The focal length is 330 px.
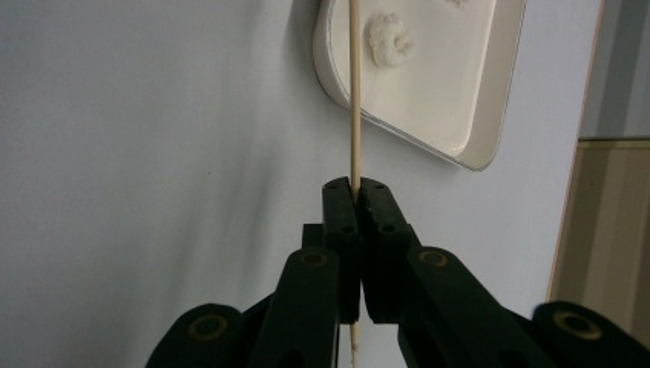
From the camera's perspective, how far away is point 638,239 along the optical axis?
1043mm

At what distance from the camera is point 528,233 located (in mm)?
311

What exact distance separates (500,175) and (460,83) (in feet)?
0.308

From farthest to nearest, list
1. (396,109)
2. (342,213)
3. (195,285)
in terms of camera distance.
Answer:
1. (396,109)
2. (195,285)
3. (342,213)

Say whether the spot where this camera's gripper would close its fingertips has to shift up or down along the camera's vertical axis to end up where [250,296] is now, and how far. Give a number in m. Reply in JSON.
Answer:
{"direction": "down", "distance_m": 0.037}

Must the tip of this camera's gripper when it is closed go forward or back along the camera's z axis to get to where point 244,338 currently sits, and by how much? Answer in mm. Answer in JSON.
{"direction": "back", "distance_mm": 58}

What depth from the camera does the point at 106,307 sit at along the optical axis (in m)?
0.097

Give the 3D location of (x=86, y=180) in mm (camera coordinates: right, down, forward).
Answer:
(-66, -1, 92)

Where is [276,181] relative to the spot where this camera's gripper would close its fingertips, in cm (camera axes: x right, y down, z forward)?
(-2.8, -0.7, 1.9)

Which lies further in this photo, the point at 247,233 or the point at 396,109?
the point at 396,109

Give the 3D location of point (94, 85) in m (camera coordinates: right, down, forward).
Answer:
(-0.063, -0.027, 0.091)

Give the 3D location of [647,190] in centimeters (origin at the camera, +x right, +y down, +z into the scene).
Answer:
(102.9, 2.3, 105.5)

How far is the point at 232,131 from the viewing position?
0.387 feet

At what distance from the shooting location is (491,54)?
222 mm

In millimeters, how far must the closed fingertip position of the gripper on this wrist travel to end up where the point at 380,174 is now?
64

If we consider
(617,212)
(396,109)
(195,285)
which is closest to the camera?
(195,285)

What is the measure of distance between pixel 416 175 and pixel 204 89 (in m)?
0.125

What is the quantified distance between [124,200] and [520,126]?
291 mm

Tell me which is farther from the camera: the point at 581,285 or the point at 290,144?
the point at 581,285

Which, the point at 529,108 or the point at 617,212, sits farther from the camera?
the point at 617,212

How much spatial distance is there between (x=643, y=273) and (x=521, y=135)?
1.140m

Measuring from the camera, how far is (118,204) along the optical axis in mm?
97

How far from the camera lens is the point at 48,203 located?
87 millimetres

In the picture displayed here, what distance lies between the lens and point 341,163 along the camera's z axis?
15.3 cm

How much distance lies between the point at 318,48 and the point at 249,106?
35 mm

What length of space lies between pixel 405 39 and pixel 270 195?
0.313 ft

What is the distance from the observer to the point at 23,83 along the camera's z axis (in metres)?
0.082
